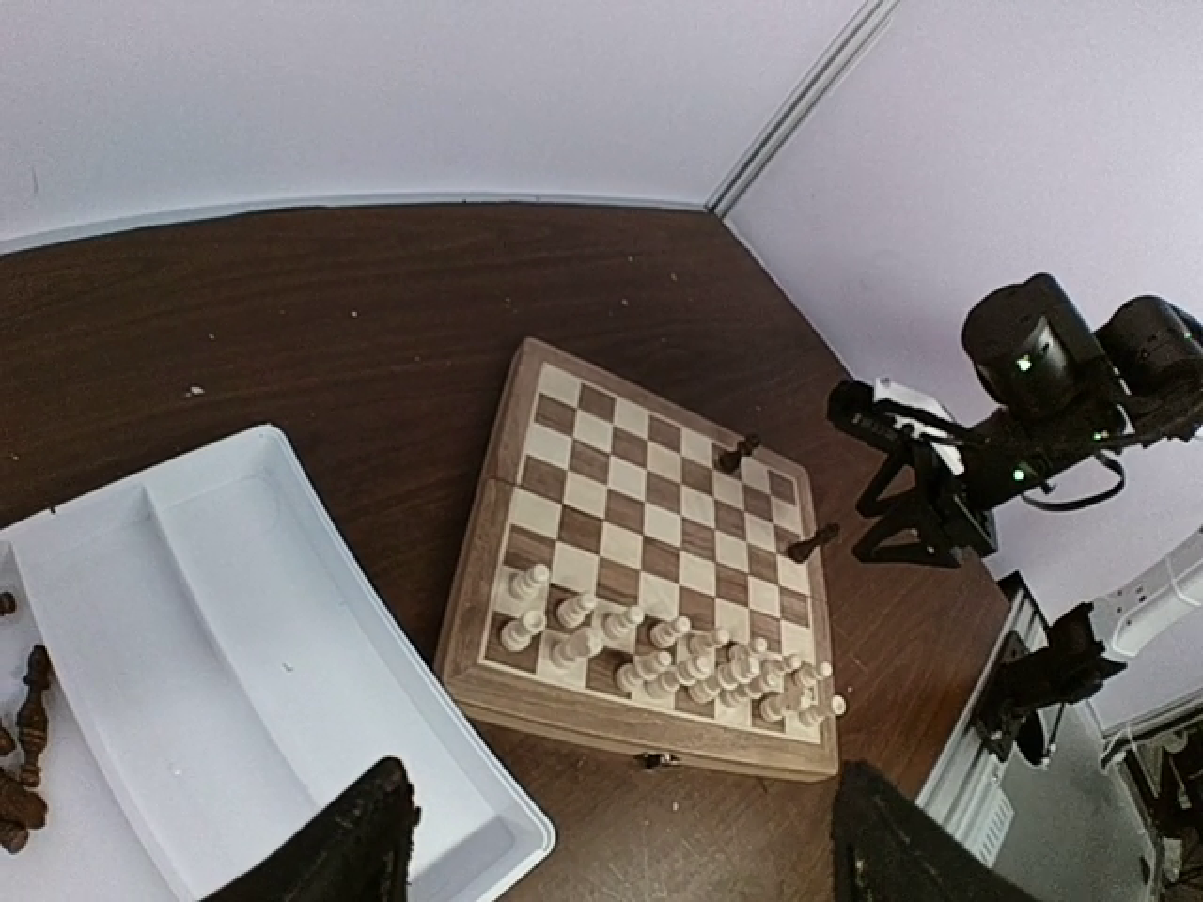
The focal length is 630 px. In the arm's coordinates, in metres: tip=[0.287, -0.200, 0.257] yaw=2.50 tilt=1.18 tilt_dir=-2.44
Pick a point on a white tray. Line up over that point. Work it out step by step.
White tray: pixel (235, 671)
Spot straight below the gripper: (387, 854)
Error right in the image: about -0.094 m
Error up in the image: about 0.074 m
Image right, in the arm's axes = (cos(yaw), sin(yaw)) = (cos(2.50), sin(2.50)) = (-0.801, 0.598)
Image up, in the arm's axes = (-sin(yaw), cos(yaw)) = (-0.598, -0.801)
Move = error right * image right + error up * image up = -0.094 * (-0.801, 0.598) + 0.074 * (-0.598, -0.801) = (0.031, -0.115) m
Target = tip + move = (0.287, -0.200) + (0.031, -0.115) = (0.318, -0.315) m
Distance to move = sqrt(0.031^2 + (-0.115)^2) = 0.119 m
Lined up to begin with (within 0.02 m)? 0.119 >= 0.02, so no
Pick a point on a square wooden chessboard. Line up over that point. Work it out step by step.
Square wooden chessboard: pixel (604, 489)
Spot straight below the gripper: (387, 854)
Error right in the image: about 0.101 m
Error up in the image: about 0.250 m
Image right, in the arm's axes = (cos(yaw), sin(yaw)) = (cos(2.50), sin(2.50)) = (-0.801, 0.598)
Image up, in the arm's axes = (-sin(yaw), cos(yaw)) = (-0.598, -0.801)
Move = error right * image right + error up * image up = 0.101 * (-0.801, 0.598) + 0.250 * (-0.598, -0.801) = (-0.230, -0.140) m
Target = tip + move = (0.287, -0.200) + (-0.230, -0.140) = (0.057, -0.340) m
Distance to move = sqrt((-0.230)^2 + (-0.140)^2) = 0.269 m
Lined up to begin with (within 0.02 m)? 0.269 >= 0.02, so no
